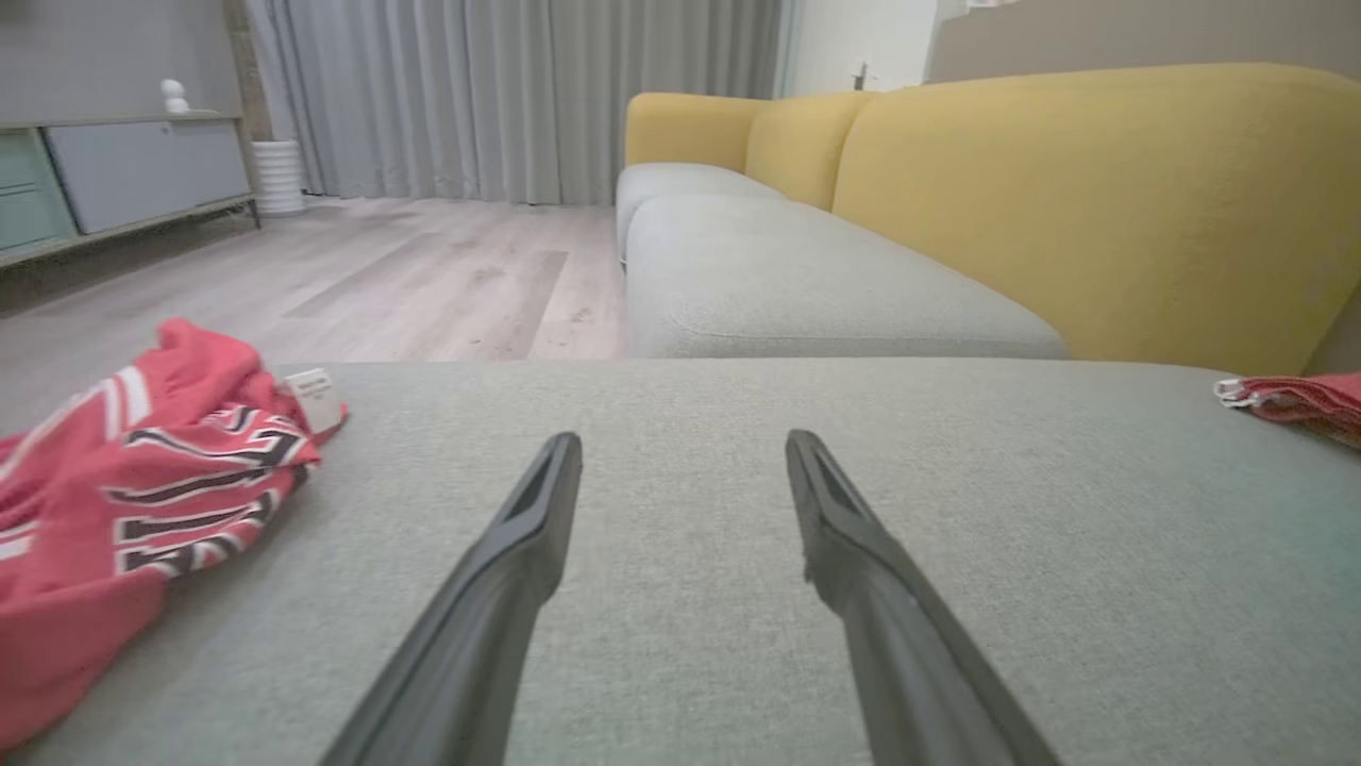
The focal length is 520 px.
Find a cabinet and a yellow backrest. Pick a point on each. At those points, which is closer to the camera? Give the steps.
Cabinet: at (107, 171), depth ≈ 157.9 cm
Yellow backrest: at (1063, 192), depth ≈ 73.7 cm
Compare the depths: 73.7 < 157.9
Answer: yellow backrest
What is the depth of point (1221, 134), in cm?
54.4
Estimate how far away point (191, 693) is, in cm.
16.1
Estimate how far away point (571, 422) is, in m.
0.313
